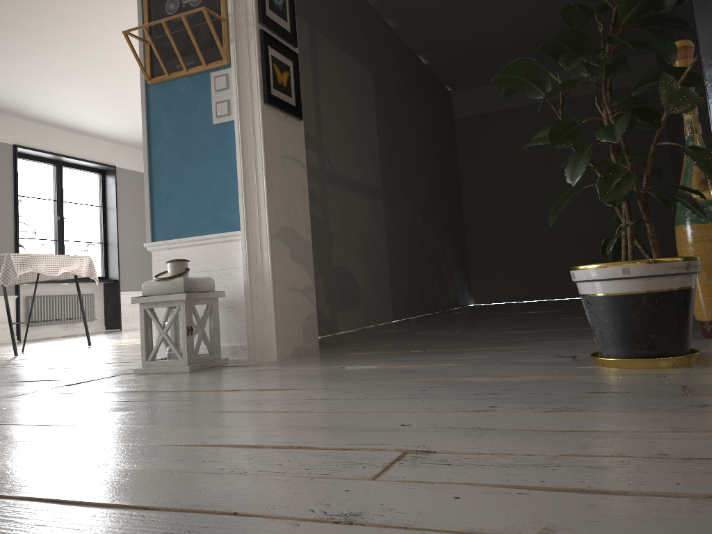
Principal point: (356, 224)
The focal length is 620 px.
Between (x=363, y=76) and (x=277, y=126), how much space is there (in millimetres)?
2672

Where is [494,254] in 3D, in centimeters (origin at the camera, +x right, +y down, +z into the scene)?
(187, 41, 835)

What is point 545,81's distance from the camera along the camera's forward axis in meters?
1.96

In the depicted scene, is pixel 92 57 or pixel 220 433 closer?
pixel 220 433

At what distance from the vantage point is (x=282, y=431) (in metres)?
1.22

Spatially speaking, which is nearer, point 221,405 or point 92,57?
point 221,405

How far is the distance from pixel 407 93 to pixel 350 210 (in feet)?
7.76

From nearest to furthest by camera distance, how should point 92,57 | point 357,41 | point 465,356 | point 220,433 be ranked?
1. point 220,433
2. point 465,356
3. point 357,41
4. point 92,57

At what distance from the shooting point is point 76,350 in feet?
15.7

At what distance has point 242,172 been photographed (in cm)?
282

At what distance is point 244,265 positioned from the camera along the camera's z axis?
109 inches

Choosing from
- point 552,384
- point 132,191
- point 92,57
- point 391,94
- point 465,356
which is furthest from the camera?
point 132,191

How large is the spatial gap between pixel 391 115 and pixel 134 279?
598 centimetres

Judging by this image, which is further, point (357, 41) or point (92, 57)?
point (92, 57)

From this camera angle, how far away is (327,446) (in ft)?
3.54

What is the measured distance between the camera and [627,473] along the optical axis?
0.81 meters

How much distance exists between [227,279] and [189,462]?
6.09 feet

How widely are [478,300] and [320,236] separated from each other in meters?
4.65

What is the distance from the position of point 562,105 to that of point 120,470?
1660 mm

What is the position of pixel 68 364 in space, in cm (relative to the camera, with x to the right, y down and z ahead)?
(-161, 78, 345)

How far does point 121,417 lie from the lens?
1558 millimetres

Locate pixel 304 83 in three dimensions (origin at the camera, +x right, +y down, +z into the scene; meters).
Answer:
(-0.36, -0.99, 4.32)

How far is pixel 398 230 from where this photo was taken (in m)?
5.84
